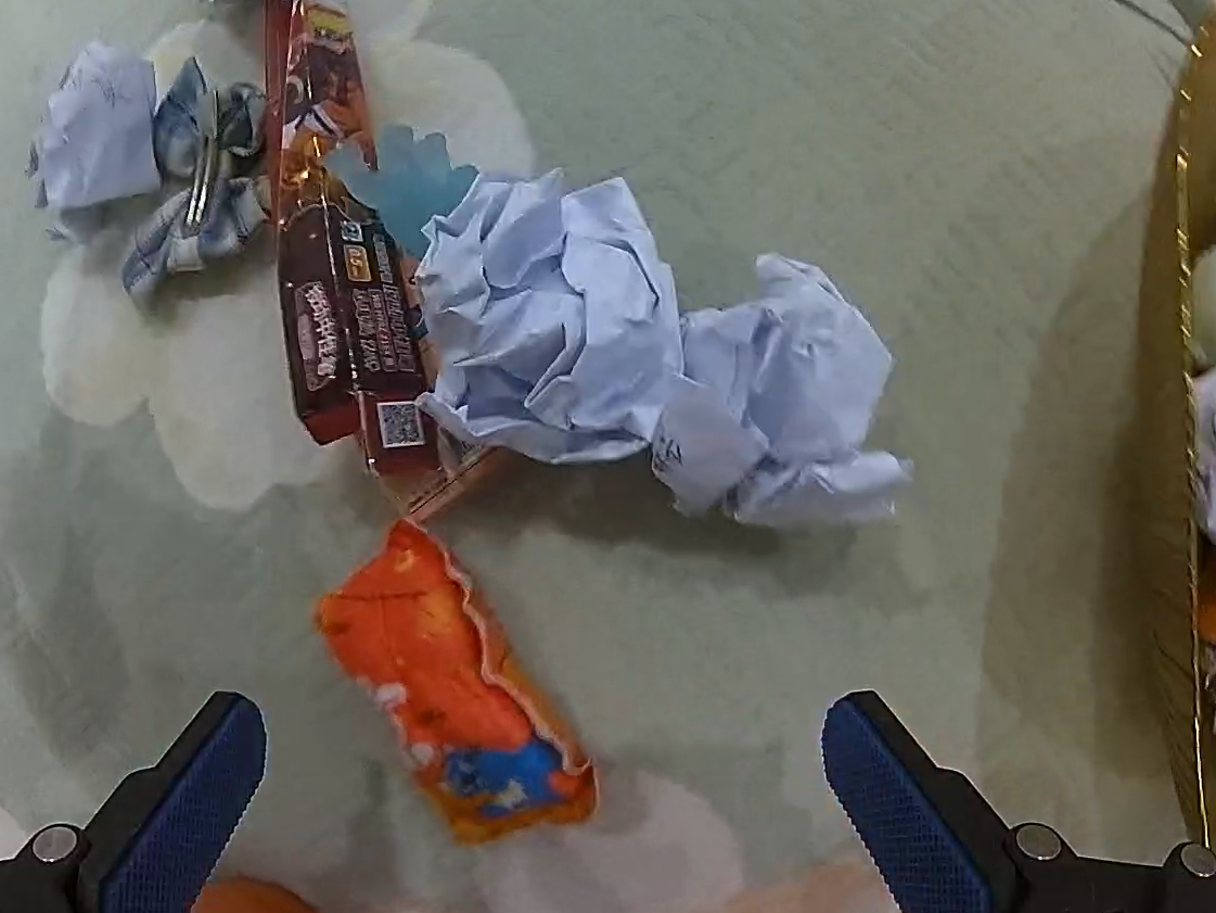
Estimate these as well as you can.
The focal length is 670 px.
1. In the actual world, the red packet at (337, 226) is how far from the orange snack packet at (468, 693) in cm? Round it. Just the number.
10
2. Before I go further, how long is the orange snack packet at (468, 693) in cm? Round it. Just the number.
7
